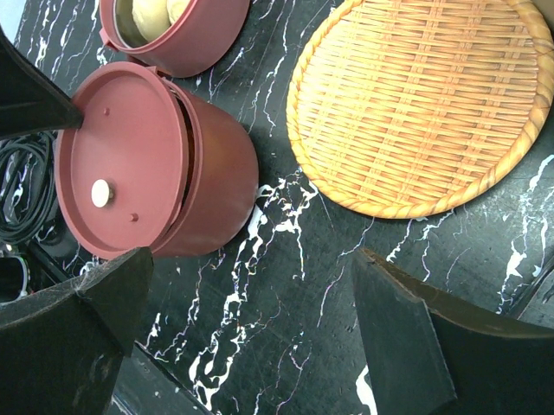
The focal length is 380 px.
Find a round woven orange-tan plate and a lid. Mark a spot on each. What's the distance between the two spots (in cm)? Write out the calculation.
Round woven orange-tan plate: pixel (424, 82), depth ≈ 26.7 cm
Lid: pixel (120, 164), depth ≈ 28.6 cm
Offset in the image plane ≈ 23.2 cm
Depth offset = 28.6 − 26.7 = 1.9 cm
Distance = √(offset in the image plane² + depth offset²) = √(23.2² + 1.9²) = 23.3 cm
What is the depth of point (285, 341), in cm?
31.7
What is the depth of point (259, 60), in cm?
35.6
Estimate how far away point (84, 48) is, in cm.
51.0
